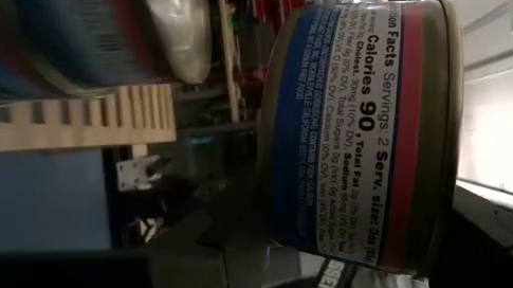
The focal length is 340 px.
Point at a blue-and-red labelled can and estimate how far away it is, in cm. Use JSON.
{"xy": [361, 122], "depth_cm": 7.6}
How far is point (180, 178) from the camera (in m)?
0.629
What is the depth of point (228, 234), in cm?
6.3
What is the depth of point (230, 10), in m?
2.866
